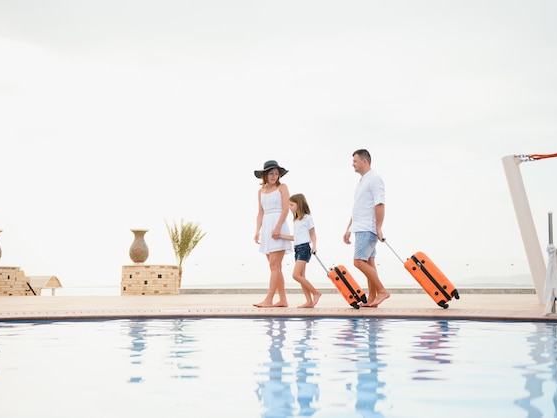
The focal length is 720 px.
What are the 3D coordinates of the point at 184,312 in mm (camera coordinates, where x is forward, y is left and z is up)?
(7984, 1041, -1147)

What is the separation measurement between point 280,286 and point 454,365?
16.6ft

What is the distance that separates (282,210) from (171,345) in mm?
4032

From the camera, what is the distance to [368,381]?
12.0 feet

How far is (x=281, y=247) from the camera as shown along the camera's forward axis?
9.12 metres

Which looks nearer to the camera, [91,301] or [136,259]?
[91,301]

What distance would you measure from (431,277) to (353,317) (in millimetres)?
1382

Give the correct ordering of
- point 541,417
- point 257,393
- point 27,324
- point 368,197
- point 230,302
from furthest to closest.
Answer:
point 230,302
point 368,197
point 27,324
point 257,393
point 541,417

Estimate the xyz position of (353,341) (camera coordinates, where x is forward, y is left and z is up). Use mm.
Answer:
(5568, -577, -1020)

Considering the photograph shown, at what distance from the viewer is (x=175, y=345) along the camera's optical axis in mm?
5297

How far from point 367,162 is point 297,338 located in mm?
3545

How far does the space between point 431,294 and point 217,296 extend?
7814mm

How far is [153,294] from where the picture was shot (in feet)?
58.2

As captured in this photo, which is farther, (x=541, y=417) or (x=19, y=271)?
(x=19, y=271)

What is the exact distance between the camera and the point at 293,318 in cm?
798

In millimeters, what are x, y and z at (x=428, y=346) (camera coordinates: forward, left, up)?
(5252, -1087, -997)

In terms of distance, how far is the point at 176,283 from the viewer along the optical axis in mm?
18476

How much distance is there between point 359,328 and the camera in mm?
6728

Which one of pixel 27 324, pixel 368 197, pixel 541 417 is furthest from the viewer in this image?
pixel 368 197

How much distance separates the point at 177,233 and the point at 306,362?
1594cm

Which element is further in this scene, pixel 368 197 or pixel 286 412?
pixel 368 197

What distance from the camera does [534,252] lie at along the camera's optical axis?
10073mm

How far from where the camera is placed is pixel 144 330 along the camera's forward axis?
654cm
